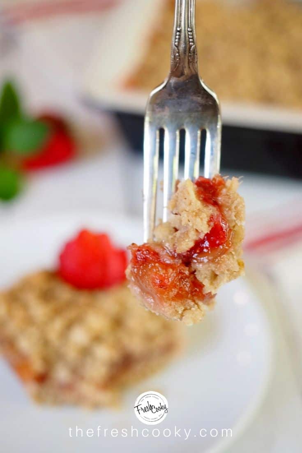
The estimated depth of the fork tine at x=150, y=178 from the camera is 0.30 meters.
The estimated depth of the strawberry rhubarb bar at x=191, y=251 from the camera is 0.27 meters.
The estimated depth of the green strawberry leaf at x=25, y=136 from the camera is 0.53 meters.
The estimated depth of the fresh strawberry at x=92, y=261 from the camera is 0.39 meters.
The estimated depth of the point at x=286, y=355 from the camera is 0.39 meters.
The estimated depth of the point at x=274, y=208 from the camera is 0.51 meters.
